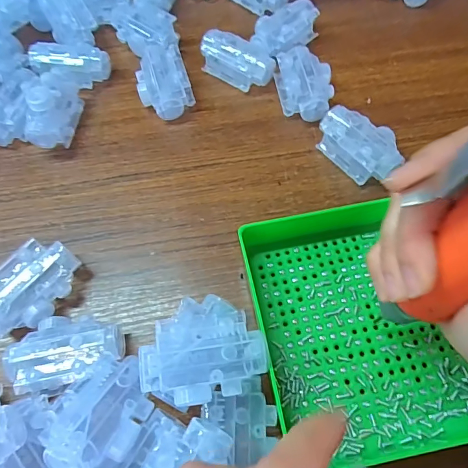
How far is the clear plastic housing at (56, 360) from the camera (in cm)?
25.1
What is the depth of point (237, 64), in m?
0.35
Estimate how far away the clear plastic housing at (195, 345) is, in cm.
21.8
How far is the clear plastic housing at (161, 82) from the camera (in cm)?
35.2
